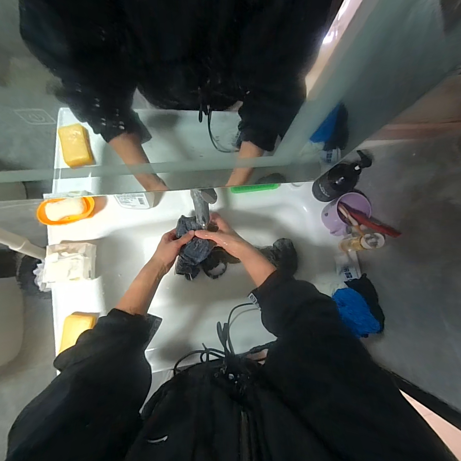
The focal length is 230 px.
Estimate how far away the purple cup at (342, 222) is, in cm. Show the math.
Edge pixels: (326, 228), (367, 197)
Physical span ≈ 13.4 cm
Span in the image = sqrt((367 - 326)^2 + (228 - 197)^2) = 51 px
Depth = focal length * physical span / span in the image = 230 * 13.4 / 51 = 60.4 cm
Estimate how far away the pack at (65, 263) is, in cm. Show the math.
Edge pixels: (44, 263), (95, 263)
Physical span ≈ 12.3 cm
Span in the image = 95 - 44 = 51 px
Depth = focal length * physical span / span in the image = 230 * 12.3 / 51 = 55.5 cm
